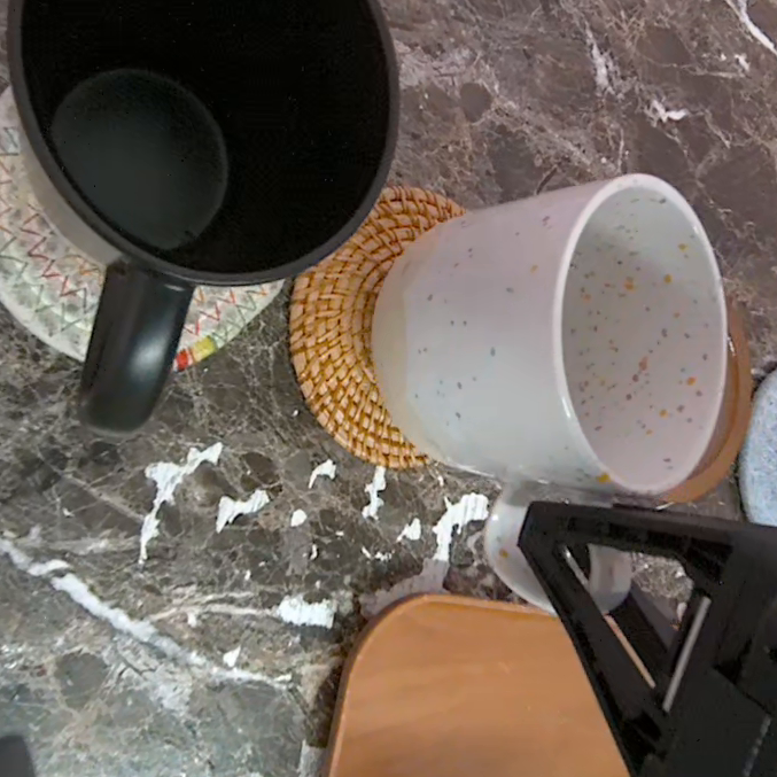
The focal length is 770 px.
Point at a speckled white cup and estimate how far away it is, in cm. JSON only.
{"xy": [556, 334], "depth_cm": 20.8}
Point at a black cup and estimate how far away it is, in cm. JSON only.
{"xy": [200, 59], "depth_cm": 24.2}
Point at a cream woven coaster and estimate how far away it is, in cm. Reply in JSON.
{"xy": [21, 250], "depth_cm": 24.0}
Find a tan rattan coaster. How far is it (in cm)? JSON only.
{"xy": [335, 344], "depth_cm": 29.5}
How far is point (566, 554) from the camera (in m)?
0.23
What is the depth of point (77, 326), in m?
0.25
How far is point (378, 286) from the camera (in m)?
0.30
